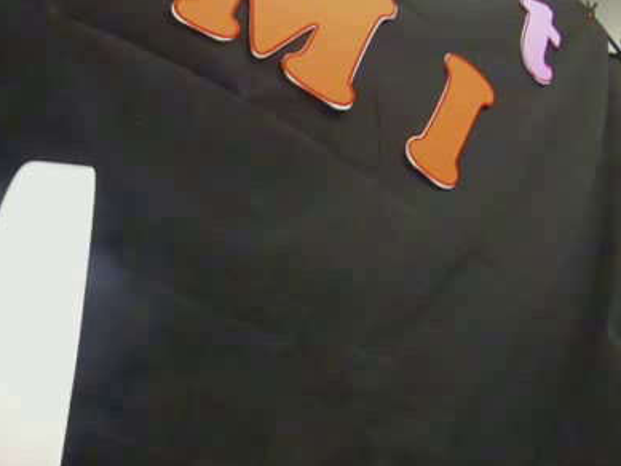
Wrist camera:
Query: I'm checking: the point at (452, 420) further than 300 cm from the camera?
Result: no
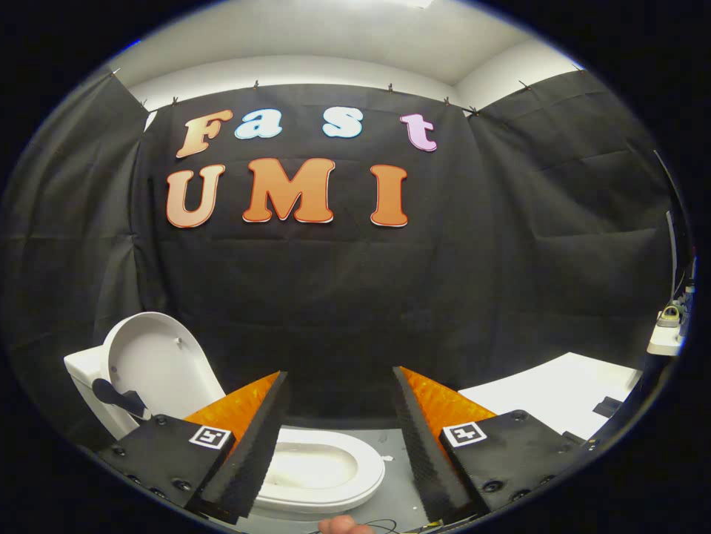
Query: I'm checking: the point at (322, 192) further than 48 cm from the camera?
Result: yes
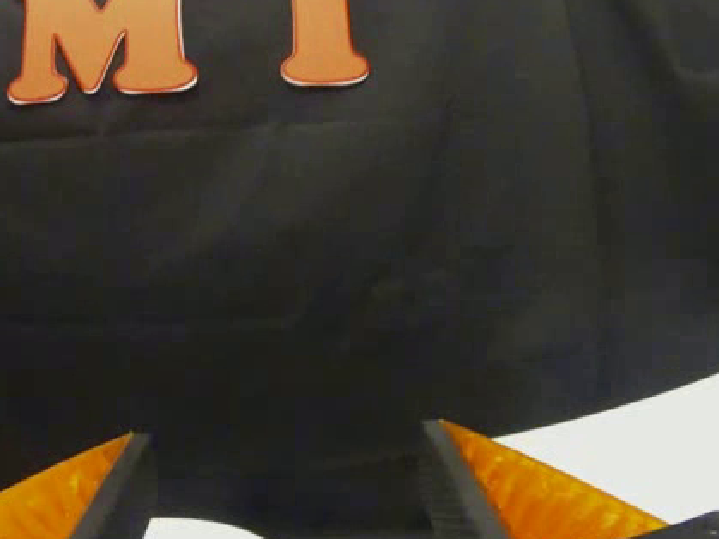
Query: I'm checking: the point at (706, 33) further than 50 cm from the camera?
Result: yes
